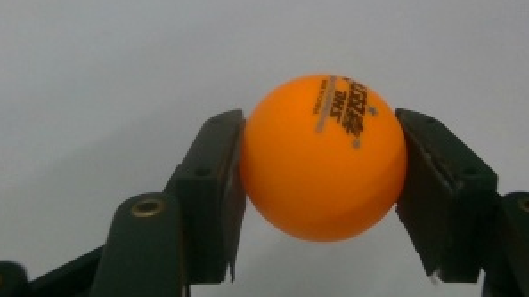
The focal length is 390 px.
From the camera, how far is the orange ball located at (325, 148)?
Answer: 7.0 centimetres
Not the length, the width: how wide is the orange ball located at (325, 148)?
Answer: 3.4 centimetres
